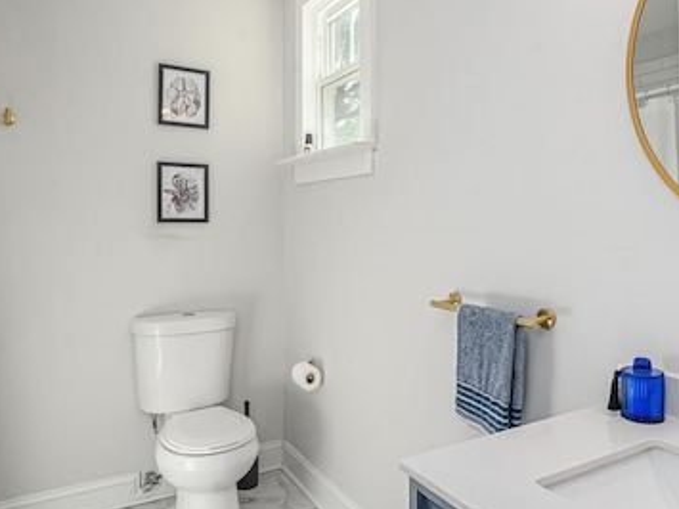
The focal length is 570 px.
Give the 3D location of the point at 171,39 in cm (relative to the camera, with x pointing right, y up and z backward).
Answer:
(-75, 99, -267)

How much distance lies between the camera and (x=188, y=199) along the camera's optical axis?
273cm

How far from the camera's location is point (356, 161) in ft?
7.13

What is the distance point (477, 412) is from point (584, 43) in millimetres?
925

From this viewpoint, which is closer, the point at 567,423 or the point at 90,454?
the point at 567,423

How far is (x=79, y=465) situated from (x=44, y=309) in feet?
2.24

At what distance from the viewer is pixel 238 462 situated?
2160 millimetres

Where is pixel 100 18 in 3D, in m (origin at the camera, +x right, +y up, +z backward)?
(-1.01, 1.02, -2.55)

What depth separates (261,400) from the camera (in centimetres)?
293

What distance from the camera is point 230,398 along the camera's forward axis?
2862 mm

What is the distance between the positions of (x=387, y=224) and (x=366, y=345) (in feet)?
1.56

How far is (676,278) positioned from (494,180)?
1.87 feet

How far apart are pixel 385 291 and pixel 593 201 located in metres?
0.95

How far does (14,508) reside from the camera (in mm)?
2514

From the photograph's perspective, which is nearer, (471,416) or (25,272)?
(471,416)

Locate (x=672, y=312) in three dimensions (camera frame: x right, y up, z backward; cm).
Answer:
(65, -11, -106)

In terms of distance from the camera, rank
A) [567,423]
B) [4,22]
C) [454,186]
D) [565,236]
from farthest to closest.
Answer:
[4,22] → [454,186] → [565,236] → [567,423]

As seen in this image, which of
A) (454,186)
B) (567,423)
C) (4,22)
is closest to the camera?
(567,423)

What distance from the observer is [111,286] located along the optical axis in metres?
2.63

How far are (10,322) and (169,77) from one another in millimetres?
1207

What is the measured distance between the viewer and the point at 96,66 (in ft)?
8.36

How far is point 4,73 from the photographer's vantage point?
241 centimetres

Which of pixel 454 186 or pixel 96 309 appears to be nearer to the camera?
pixel 454 186
